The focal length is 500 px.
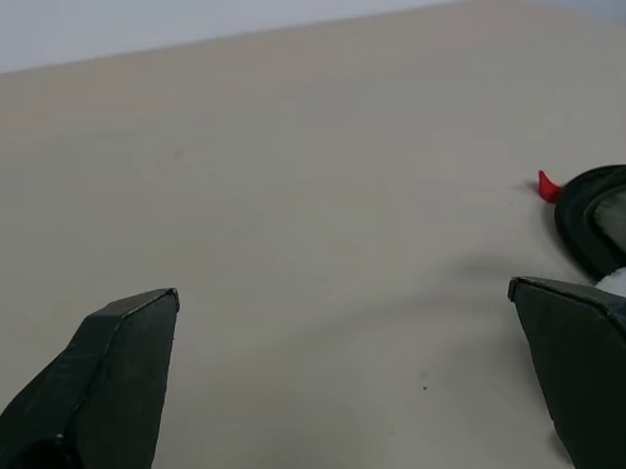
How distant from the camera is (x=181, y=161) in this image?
32.2cm

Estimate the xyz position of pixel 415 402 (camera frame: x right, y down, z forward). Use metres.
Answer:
(0.037, 0.062, 0.182)

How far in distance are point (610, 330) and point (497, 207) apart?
0.760 feet

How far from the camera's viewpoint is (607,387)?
0.074 meters

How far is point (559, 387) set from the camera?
0.286ft

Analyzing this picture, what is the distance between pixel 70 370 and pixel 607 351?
76 millimetres

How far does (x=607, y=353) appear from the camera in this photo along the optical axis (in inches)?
2.91

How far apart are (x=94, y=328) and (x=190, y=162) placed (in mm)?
259

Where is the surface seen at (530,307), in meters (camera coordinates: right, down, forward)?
(0.043, 0.015, 0.100)

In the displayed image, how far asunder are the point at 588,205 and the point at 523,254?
0.189 ft

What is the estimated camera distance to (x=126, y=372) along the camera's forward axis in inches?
2.86

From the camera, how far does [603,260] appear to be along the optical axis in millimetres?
252

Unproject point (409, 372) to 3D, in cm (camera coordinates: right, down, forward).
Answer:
(3.7, 5.3, 19.3)

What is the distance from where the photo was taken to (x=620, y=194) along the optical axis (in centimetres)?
28.8

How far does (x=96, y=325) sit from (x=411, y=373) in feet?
0.473

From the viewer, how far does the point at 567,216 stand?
0.281 metres

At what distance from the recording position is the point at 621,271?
0.184 meters
